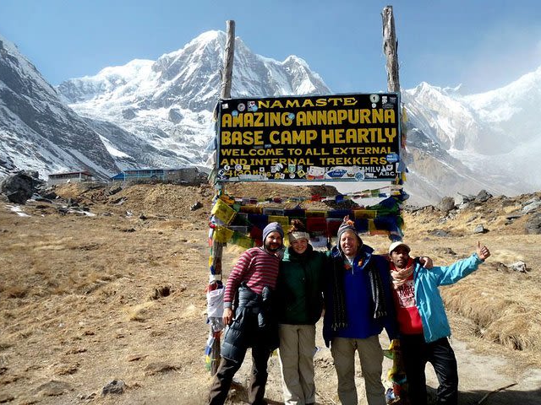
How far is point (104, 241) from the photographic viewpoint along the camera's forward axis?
782 inches

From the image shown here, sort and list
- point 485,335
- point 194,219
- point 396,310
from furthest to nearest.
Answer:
point 194,219 > point 485,335 > point 396,310

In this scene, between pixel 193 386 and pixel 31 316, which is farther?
pixel 31 316

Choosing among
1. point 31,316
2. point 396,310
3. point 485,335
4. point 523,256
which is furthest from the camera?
point 523,256

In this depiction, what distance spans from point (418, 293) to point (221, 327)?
9.33 ft

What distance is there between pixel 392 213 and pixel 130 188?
47.7m

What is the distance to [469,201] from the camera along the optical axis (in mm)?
38147

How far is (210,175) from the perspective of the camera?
20.0 ft

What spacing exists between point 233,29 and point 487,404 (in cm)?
704

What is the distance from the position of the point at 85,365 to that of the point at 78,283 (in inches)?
252

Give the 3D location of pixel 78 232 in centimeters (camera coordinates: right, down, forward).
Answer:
(-1180, 183, 2245)

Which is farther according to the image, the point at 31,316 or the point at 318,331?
the point at 31,316

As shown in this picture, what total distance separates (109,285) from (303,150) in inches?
395

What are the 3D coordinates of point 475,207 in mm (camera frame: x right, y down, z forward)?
(19882, 436, 34614)

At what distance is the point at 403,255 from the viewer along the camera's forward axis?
4.21 meters

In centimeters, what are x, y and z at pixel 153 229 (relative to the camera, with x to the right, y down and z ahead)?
(-898, 203, 2797)

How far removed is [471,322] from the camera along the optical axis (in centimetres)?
850

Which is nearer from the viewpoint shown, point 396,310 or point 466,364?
point 396,310

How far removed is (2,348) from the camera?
320 inches

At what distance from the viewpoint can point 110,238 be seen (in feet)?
69.2

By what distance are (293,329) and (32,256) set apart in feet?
50.1

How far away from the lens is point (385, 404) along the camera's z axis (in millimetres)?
4064

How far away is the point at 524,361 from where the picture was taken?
6.01 meters
